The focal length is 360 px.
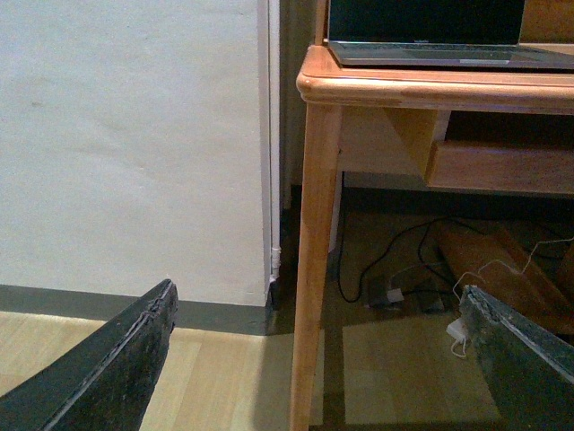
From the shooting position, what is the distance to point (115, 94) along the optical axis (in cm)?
66.3

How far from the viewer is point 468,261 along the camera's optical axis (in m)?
1.162

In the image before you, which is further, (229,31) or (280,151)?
(280,151)

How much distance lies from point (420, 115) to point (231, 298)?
686 mm

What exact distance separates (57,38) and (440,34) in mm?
642

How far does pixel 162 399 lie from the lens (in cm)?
83.6

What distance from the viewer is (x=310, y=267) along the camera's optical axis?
1.571 ft

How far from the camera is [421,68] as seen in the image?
376 mm

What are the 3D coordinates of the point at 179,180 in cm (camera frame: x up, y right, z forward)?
(8.3, -22.5, 75.2)

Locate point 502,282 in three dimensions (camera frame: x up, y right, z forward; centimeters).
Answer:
(-18.7, 65.3, 107.3)

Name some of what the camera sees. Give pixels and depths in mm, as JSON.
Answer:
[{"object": "white wall", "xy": [134, 143], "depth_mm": 713}]

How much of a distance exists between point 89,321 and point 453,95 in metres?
1.074

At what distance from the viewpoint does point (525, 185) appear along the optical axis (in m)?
0.371

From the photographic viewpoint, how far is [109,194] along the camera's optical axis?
78.0 cm

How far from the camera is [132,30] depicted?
0.603 metres

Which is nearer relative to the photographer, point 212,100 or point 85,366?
point 85,366

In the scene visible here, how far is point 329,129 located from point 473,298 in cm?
30.4

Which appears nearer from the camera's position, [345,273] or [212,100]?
[212,100]
